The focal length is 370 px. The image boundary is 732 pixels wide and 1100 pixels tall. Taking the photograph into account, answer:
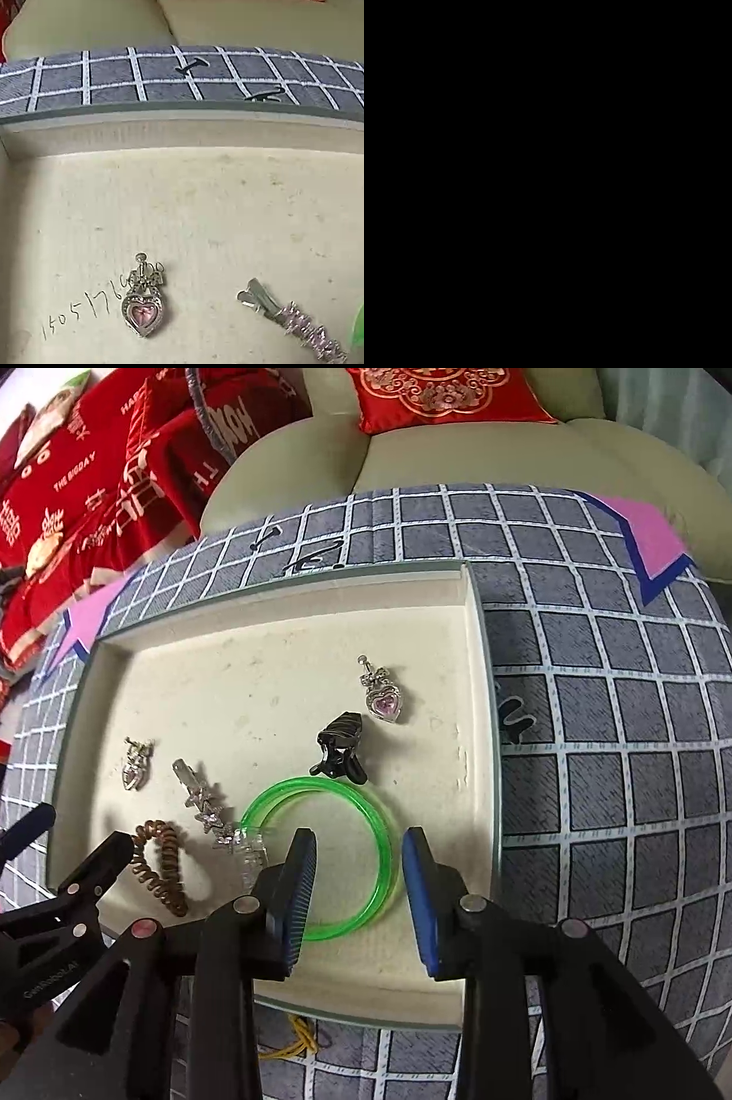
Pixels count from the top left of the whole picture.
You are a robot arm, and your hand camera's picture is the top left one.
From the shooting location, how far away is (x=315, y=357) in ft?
0.480

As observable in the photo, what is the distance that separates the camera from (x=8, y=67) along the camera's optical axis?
11.21 inches

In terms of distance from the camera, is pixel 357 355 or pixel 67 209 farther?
pixel 67 209

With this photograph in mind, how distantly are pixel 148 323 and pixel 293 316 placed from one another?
66 millimetres

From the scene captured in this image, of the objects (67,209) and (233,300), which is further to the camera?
(67,209)

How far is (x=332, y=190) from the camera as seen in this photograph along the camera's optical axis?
0.216 metres

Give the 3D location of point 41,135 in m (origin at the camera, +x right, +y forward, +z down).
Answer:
(-0.078, 0.198, -0.029)

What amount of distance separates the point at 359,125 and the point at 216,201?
118 millimetres

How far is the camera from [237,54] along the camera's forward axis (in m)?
0.314

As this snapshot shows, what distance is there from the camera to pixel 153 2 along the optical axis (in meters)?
0.648

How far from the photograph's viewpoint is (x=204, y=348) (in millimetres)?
144

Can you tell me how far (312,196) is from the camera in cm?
21.0

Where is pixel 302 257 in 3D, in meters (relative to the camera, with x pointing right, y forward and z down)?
(0.063, 0.181, 0.036)

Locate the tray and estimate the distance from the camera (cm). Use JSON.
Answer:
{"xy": [52, 202], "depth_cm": 18.7}

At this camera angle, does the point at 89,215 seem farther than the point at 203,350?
Yes

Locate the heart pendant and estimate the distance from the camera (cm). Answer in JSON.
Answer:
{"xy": [143, 311], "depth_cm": 14.7}

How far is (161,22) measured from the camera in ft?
1.833

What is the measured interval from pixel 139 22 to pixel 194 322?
0.476 metres

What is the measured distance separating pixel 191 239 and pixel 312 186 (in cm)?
8.9
